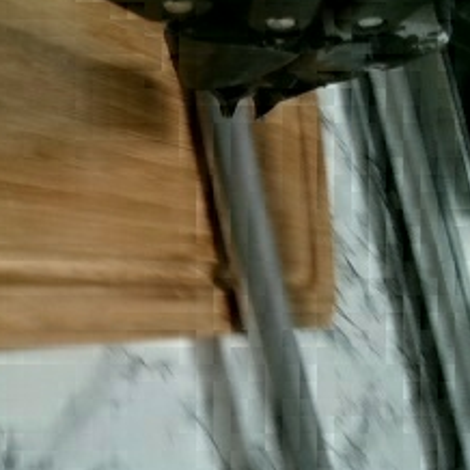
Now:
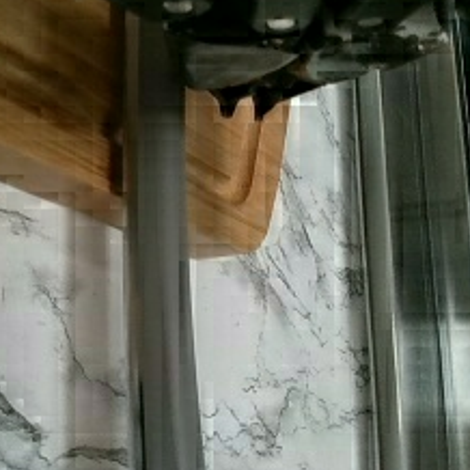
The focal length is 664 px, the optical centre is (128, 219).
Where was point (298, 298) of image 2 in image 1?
[354, 324]
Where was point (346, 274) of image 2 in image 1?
[384, 285]
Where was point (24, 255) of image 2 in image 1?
[174, 394]
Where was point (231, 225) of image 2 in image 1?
[310, 308]
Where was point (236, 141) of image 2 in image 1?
[297, 234]
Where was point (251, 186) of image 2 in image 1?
[316, 267]
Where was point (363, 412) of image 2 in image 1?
[418, 397]
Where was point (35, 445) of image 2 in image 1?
out of view
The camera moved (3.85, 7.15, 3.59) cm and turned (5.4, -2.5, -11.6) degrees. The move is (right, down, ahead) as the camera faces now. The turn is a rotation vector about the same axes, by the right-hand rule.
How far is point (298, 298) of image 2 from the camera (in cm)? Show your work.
Same point in image 1: (354, 324)
Lens distortion: small
Without the rotation = (354, 324) rotated by (-5.4, 2.5, 11.6) degrees = (359, 440)
Parallax in y = 440 − 298 = 142 px
Pixels from centre = 440 − 219 = 221 px
Depth = (focal length × move down − pixels from centre × move ahead) / parallax = (664 × 7.15 − 221 × 3.59) / 142 = (4747.6 − 793.39) / 142 = 3954.21 / 142 = 27.8 cm
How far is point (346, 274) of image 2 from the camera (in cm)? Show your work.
Same point in image 1: (384, 285)
Lens distortion: small
Without the rotation = (384, 285) rotated by (-5.4, 2.5, 11.6) degrees = (397, 406)
Parallax in y = 406 − 274 = 132 px
Pixels from centre = 406 − 219 = 187 px
Depth = (focal length × move down − pixels from centre × move ahead) / parallax = (664 × 7.15 − 187 × 3.59) / 132 = (4747.6 − 671.33) / 132 = 4076.27 / 132 = 30.9 cm
